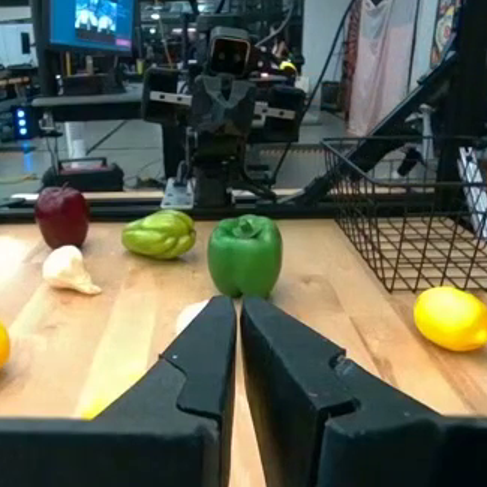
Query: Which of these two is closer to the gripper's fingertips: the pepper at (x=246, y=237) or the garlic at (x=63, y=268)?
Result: The pepper.
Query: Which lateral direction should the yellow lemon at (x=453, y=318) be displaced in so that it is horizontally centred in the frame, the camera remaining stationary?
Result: Left.
